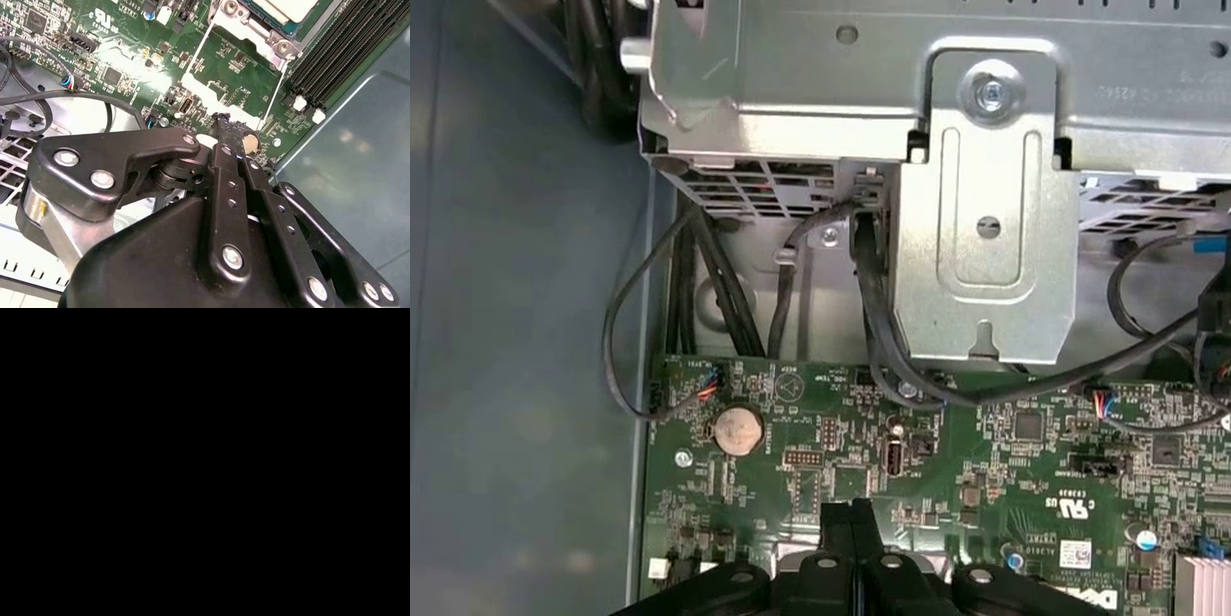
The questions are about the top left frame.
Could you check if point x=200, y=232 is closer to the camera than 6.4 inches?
yes
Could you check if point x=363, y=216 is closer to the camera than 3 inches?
no
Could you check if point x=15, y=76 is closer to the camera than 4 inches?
no
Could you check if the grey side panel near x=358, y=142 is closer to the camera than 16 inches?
yes
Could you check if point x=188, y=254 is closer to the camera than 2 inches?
no
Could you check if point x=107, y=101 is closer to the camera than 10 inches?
yes
